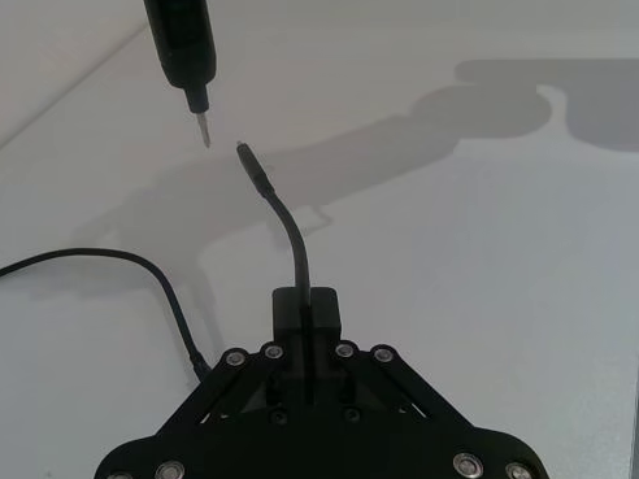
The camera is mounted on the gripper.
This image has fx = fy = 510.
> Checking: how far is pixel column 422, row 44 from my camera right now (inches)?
Around 20.0 in
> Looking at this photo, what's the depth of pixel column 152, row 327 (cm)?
Around 29.8 cm
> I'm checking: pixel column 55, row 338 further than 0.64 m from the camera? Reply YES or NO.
NO
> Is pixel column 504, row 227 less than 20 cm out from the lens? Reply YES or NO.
NO
